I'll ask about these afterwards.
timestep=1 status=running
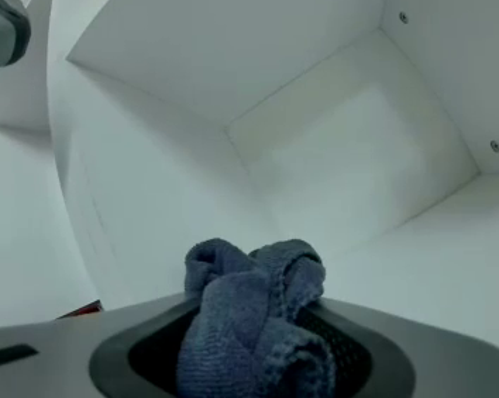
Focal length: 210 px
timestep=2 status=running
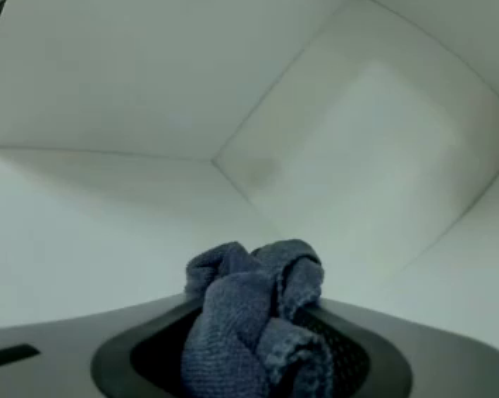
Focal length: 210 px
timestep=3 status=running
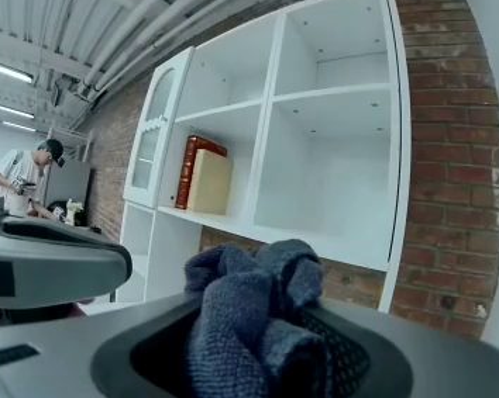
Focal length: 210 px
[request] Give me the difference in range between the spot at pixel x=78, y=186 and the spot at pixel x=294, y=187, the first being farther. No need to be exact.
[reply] Approx. 1696mm.
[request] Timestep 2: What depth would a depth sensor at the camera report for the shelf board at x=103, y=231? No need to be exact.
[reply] Approx. 115mm.
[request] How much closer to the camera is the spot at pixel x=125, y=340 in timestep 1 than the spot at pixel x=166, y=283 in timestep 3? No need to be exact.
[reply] 712mm.
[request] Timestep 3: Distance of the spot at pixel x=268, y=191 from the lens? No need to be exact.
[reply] Approx. 494mm.
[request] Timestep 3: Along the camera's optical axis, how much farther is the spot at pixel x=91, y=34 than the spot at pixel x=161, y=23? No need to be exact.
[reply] Approx. 491mm.
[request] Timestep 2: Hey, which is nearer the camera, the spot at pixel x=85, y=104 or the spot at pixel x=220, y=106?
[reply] The spot at pixel x=85, y=104.
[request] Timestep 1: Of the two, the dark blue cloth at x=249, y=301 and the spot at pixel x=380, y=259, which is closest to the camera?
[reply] The dark blue cloth at x=249, y=301.
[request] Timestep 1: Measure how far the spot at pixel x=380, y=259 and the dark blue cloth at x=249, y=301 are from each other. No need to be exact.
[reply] Approx. 190mm.
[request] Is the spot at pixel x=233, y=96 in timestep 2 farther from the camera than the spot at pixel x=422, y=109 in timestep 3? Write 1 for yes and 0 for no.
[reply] 0
